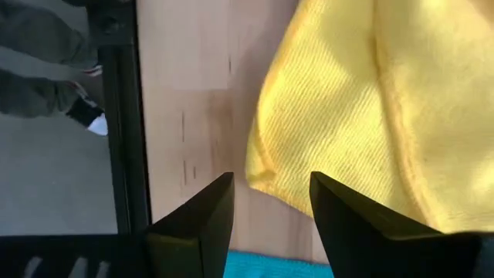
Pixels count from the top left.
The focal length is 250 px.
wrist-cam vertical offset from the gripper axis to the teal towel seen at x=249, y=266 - Down: 6.6 centimeters
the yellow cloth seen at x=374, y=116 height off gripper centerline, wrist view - Up: 2.0 centimeters
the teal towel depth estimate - 14.8 centimeters
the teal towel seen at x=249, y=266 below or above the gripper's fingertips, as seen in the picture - Below
